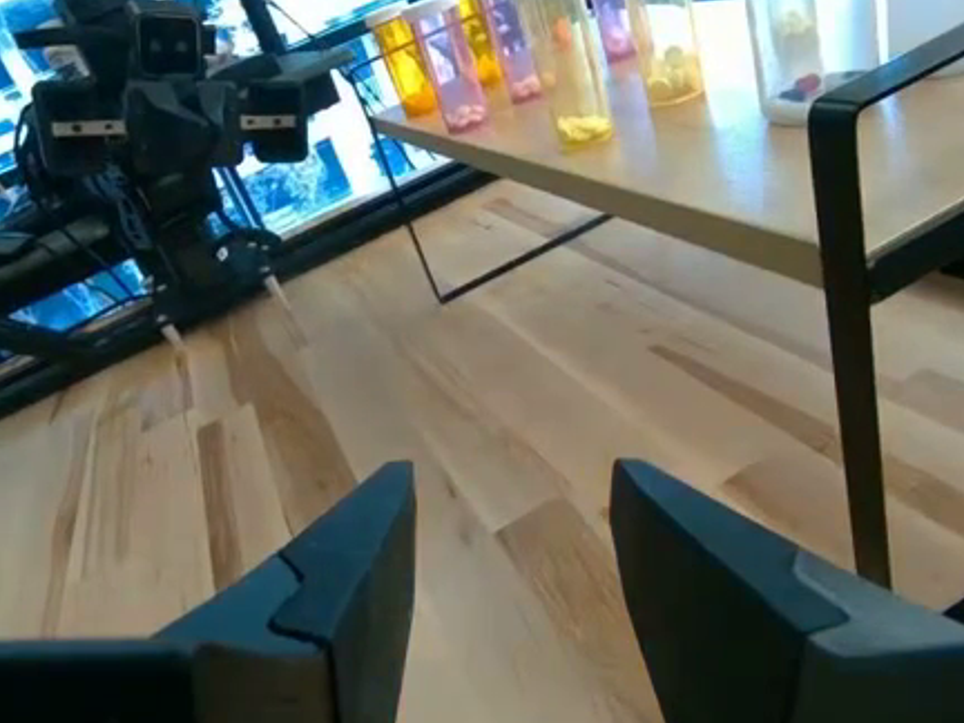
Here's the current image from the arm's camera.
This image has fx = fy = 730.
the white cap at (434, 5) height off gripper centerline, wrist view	up by 10.0 centimetres
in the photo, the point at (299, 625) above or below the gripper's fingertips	below
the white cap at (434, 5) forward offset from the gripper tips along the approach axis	33.1 centimetres
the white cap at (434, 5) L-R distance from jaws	left by 2.3 centimetres
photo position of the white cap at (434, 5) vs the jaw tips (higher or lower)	higher
